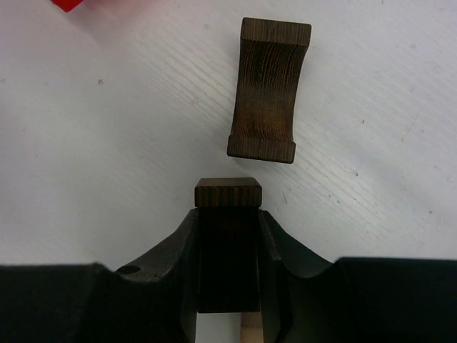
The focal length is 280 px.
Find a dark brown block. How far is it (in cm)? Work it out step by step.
Location: (273, 46)
Endpoints: (261, 159), (277, 21)
Size in the image = √((277 - 261)² + (159 - 21)²) = 139 px
Real size ≈ 6.0 cm
Distance from the camera = focal length × real size / size in the image = 280 × 6.0 / 139 = 12.1 cm
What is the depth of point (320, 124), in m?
0.149
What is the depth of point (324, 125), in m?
0.149
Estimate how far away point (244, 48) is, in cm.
12.6
